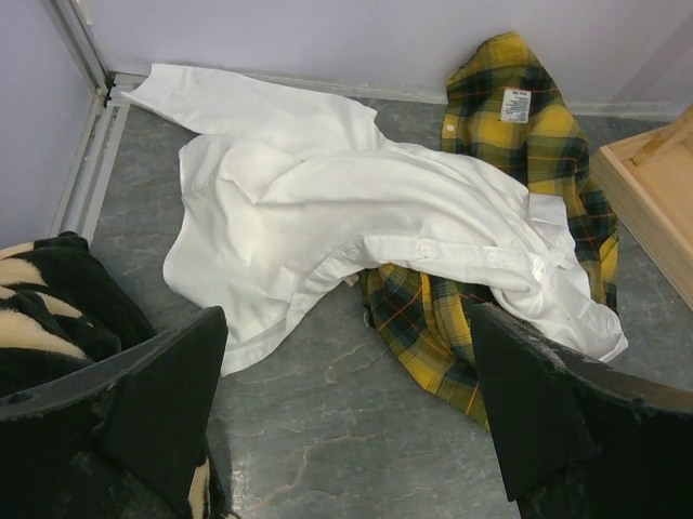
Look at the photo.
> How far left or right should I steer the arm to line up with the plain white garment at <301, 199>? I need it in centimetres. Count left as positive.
5.6
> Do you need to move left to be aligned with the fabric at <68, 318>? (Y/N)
Y.
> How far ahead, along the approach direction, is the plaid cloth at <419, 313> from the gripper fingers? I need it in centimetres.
17.0
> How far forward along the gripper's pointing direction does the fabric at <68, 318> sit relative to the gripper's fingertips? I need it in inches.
3.4
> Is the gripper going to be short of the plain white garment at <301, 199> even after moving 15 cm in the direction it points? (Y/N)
Y.
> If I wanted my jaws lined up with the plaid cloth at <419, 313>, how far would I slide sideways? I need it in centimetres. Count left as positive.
-7.7
